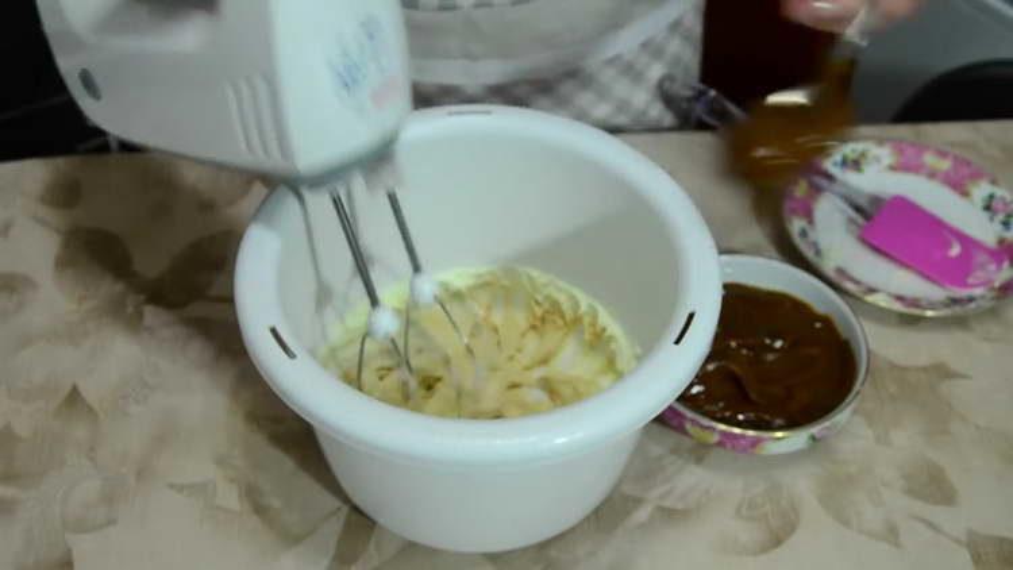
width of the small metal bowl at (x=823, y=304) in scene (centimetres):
10.6
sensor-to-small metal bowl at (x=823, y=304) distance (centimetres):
96.9
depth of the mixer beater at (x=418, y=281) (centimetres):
88.6
